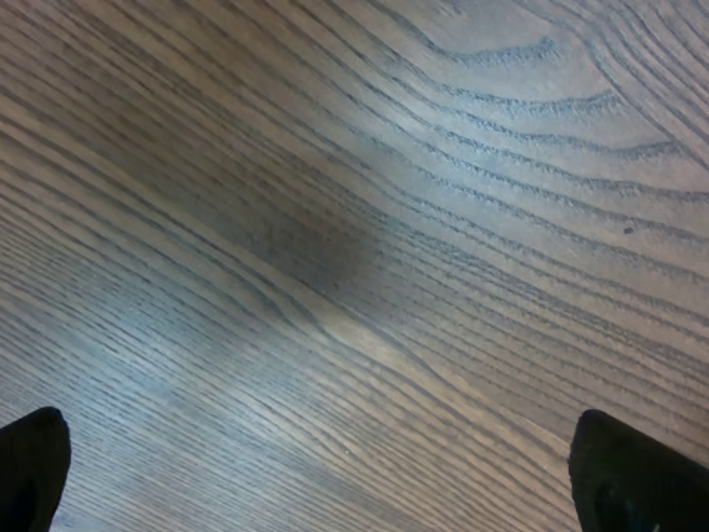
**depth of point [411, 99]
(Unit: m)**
0.171

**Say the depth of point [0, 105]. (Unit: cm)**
15.7

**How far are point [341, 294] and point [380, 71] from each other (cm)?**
8.4

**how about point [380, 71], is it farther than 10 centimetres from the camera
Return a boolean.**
True

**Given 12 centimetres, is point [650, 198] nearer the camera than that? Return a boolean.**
False

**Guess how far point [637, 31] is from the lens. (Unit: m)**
0.172

